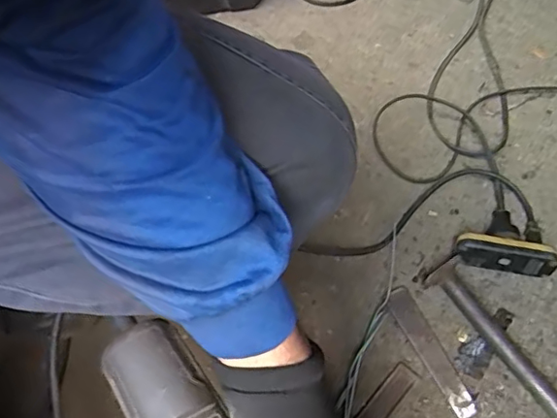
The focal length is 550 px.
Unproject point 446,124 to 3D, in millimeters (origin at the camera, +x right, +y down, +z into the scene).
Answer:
(237, -119, 764)

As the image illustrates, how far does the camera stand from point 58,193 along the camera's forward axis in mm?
290

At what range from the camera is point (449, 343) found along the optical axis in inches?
23.82

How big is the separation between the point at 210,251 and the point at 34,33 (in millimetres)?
132

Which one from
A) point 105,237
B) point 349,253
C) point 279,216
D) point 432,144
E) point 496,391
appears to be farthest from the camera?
point 432,144

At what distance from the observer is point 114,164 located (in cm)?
27.1

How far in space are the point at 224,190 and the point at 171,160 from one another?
0.125 ft

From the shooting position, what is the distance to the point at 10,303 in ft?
1.163

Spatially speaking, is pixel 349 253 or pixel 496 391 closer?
pixel 496 391

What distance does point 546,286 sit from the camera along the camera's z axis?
0.637 metres

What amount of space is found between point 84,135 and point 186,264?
0.273 ft

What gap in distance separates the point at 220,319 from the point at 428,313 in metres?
0.381

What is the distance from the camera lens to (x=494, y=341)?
591mm

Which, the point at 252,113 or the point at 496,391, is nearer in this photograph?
the point at 252,113

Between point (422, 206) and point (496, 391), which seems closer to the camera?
point (496, 391)

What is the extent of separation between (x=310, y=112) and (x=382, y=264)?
0.331 m

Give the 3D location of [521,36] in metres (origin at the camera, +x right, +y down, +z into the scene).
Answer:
(0.391, -0.278, 0.859)

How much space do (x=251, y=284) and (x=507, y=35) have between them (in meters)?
0.754

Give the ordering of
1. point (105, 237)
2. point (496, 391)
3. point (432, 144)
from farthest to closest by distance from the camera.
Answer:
point (432, 144)
point (496, 391)
point (105, 237)

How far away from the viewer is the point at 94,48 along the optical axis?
248mm

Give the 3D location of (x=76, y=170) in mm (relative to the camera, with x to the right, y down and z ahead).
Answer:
(-99, -19, 274)

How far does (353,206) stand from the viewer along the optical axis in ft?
2.312

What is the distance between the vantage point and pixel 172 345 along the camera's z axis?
14.77 inches
